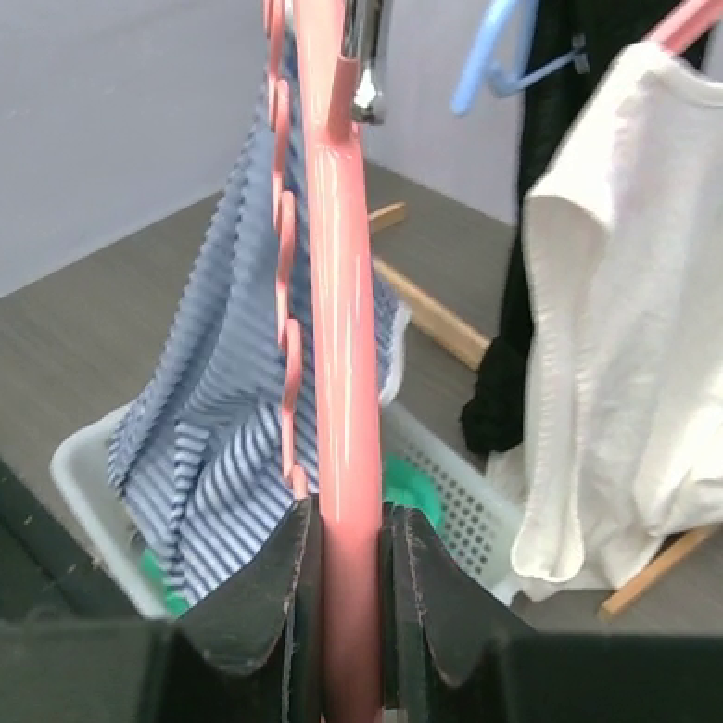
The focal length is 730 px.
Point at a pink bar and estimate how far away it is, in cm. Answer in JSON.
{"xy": [340, 234], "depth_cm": 13.3}
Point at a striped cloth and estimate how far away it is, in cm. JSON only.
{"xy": [195, 443], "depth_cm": 51.0}
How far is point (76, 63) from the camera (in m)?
0.902
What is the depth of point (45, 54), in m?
0.870
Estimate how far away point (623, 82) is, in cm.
29.2
